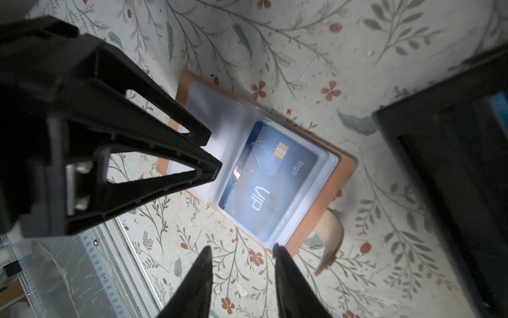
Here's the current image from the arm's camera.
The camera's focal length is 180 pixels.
1. Is the gripper going to be short of the blue card located at (x=276, y=162) even after moving 10 cm in the direction it points?
no
2. how do i move the hand so it points straight at the blue card located at (x=276, y=162), left/right and up/down
[cm]
2.3 cm right, 2.0 cm up
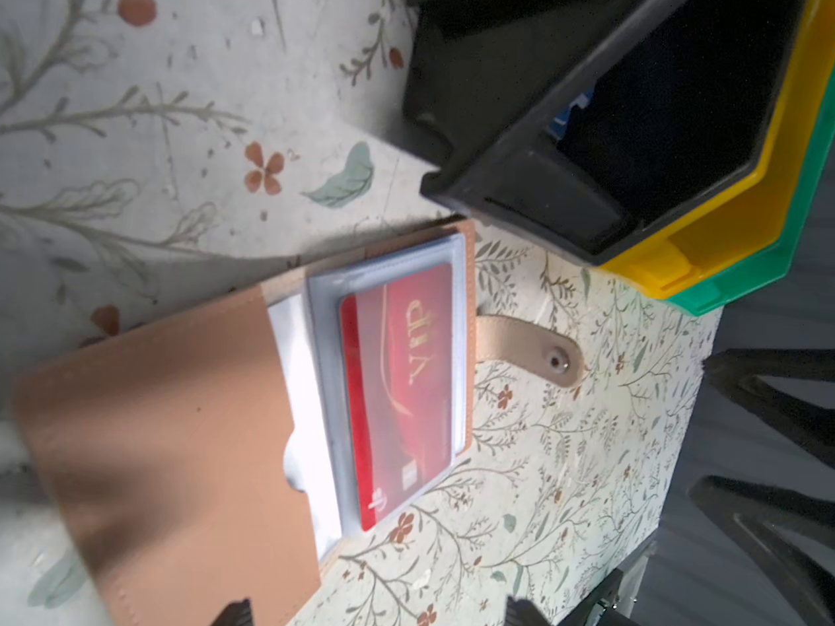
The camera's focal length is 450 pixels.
3. Is the gripper going to be short of the red card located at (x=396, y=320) even after moving 4 cm in the direction it points?
yes
4. how do i move the hand so it points straight at the red card, left/right and up/down
[cm]
0.7 cm right, 3.5 cm up
